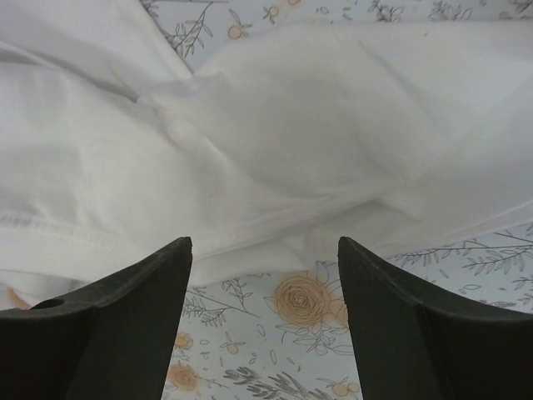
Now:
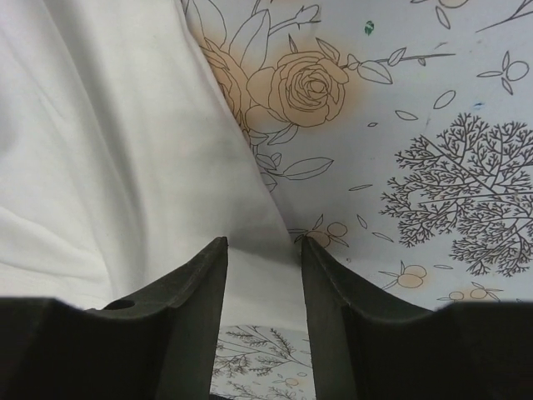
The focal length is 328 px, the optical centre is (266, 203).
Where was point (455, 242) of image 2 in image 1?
out of view
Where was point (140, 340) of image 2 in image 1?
on the gripper
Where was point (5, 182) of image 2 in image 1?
hidden
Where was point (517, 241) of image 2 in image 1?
out of view
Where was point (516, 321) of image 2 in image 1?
on the gripper
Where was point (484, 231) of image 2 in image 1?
out of view
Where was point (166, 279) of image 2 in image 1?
on the gripper
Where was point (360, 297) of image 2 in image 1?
on the gripper
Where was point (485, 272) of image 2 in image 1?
out of view
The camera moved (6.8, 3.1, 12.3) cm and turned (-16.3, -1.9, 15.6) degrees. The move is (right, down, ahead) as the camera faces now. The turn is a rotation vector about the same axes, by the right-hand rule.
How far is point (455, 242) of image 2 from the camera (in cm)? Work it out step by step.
Same point in image 1: out of view, so can't triangulate
Depth by eye ≈ 13.4 cm
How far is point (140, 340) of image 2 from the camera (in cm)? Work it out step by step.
Same point in image 1: it moves with the camera, so can't triangulate
Depth by eye ≈ 4.9 cm
